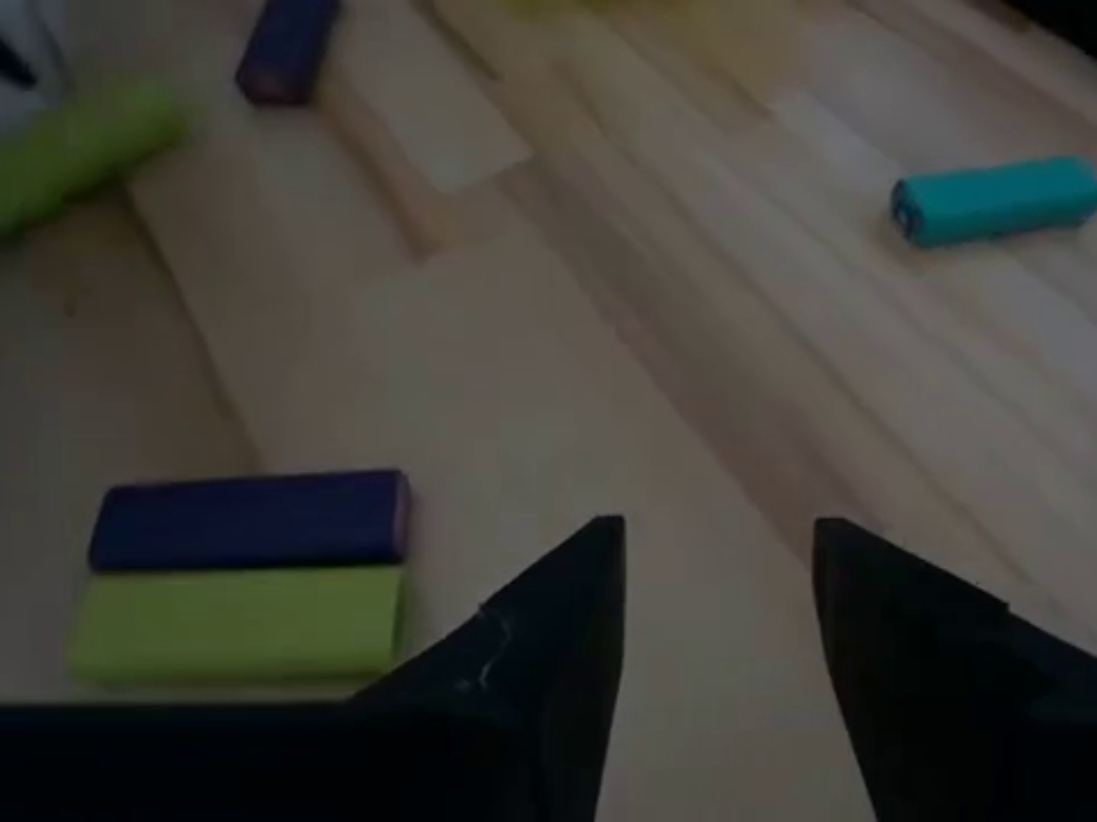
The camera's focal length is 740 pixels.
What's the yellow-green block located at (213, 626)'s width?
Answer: 1.0 in
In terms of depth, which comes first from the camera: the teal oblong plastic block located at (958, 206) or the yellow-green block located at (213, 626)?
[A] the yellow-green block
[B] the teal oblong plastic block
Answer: [A] the yellow-green block
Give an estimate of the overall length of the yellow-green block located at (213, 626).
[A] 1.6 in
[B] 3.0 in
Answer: [B] 3.0 in
